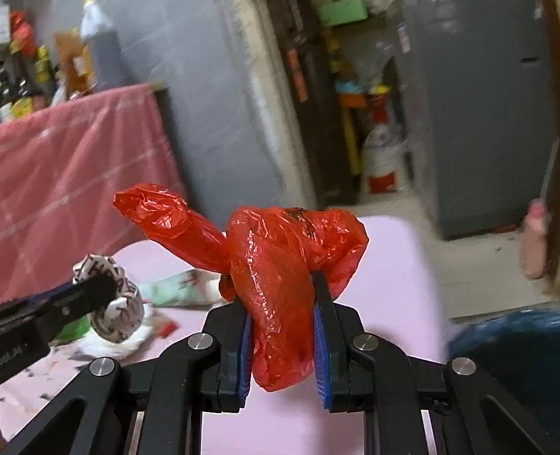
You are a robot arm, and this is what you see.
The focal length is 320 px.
Along the viewing direction, how far away is the pink checked cloth seen at [34, 188]? 14.0 inches
Along the viewing direction, how far away is the surface at [131, 170]? 21.5 inches
Along the viewing direction, how far away is the red plastic bag seen at [275, 260]? 4.1 inches
Along the viewing direction, how far away is the surface at [170, 338]? 10.6 inches
